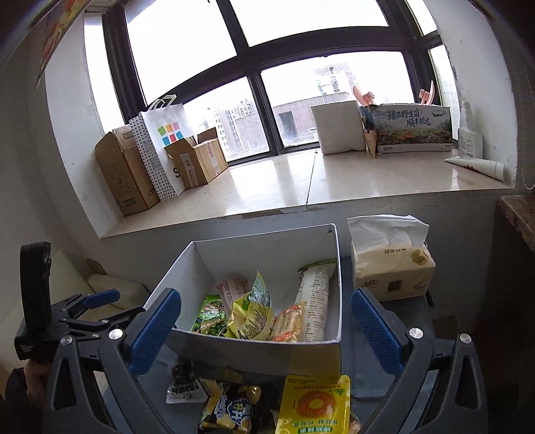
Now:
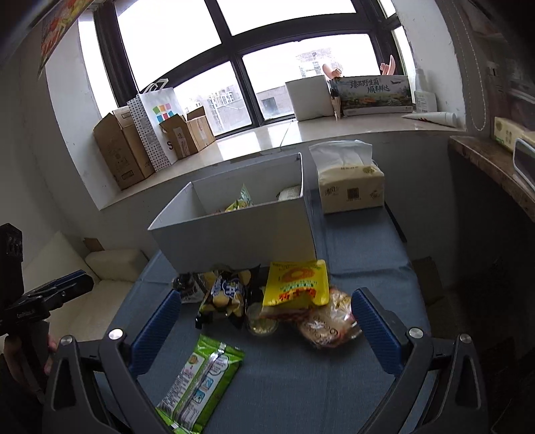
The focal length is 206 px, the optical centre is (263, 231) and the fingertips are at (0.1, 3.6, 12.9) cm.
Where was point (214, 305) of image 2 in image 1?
[218, 425]
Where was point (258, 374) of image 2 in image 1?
out of view
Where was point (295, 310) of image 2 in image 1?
out of view
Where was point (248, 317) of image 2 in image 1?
out of view
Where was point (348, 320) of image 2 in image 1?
out of view
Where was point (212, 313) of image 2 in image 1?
[215, 428]
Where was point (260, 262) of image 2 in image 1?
[274, 373]
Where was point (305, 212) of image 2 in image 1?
[340, 351]
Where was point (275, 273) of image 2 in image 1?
[290, 394]
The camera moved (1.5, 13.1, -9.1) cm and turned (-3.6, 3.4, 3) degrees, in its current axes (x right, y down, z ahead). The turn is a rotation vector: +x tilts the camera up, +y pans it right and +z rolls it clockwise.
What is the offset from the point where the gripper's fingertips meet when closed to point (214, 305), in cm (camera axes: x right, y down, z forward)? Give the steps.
Match in image 1: (218, 425)
Lens distortion: too large to triangulate
Estimated depth ≈ 26.8 cm
Right of the camera ≈ -6.8 cm
Down from the camera ≈ 10.4 cm
Offset = (right, down, depth) − fingertips = (-6.8, 10.4, 26.8) − (0.1, 3.6, 12.9) = (-6.9, 6.8, 13.9) cm
If I closed now, would that point be between the fingertips? no
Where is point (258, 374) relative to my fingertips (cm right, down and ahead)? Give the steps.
Match in image 1: out of view, so can't triangulate
Estimated depth ≈ 20.5 cm
Right of the camera ≈ -0.6 cm
Down from the camera ≈ 17.3 cm
Offset = (right, down, depth) − fingertips = (-0.6, 17.3, 20.5) − (0.1, 3.6, 12.9) = (-0.7, 13.7, 7.6) cm
If I closed now, would that point be between the fingertips? no
